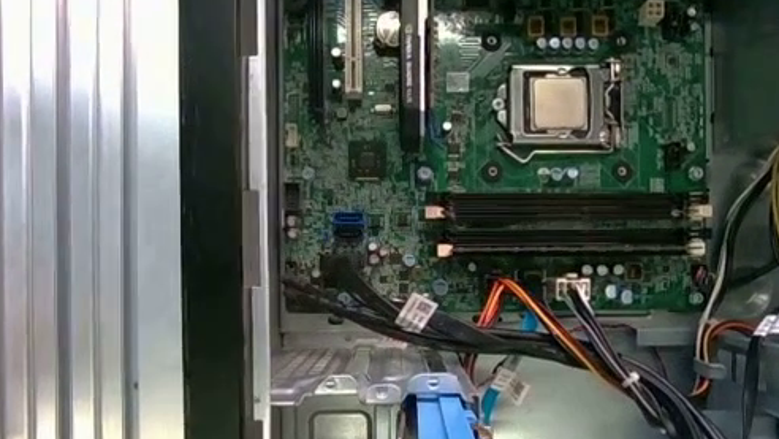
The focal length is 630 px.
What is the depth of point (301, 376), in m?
0.261
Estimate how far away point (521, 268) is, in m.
0.354
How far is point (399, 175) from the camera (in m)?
0.357
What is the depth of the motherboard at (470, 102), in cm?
36.2
